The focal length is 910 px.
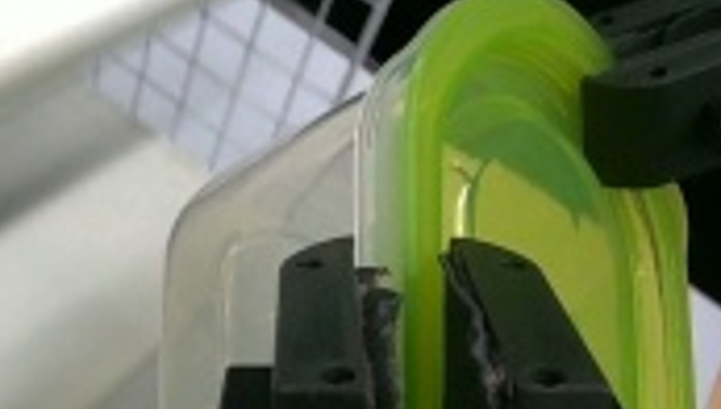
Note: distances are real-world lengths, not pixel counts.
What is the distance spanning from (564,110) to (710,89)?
2.4cm

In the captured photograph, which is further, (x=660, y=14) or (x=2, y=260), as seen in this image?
(x=2, y=260)

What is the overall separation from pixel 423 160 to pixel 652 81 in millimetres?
58

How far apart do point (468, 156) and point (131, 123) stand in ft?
1.098

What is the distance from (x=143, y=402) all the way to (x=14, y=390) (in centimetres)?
5.3

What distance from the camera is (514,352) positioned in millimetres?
81

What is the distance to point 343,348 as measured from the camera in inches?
3.26

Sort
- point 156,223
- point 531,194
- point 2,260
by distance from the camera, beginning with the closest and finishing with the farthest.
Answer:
1. point 531,194
2. point 2,260
3. point 156,223

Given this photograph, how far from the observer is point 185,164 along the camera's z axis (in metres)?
0.459

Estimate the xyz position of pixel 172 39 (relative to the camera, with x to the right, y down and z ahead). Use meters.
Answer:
(-0.112, -0.097, 0.542)

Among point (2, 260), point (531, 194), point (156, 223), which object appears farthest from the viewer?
point (156, 223)

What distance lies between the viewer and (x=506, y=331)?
8.5 centimetres

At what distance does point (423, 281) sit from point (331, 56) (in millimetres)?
499

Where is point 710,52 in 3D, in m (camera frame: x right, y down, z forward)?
(0.059, -0.025, 0.160)

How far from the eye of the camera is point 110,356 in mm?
361

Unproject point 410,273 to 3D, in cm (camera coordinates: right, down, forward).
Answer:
(0.6, 0.9, 11.1)

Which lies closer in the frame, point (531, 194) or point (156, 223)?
point (531, 194)

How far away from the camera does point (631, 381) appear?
0.178m

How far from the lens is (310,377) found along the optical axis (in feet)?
0.254

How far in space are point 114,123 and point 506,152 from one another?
1.094ft

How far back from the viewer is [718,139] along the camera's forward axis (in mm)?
163

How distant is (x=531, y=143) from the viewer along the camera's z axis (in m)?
0.168
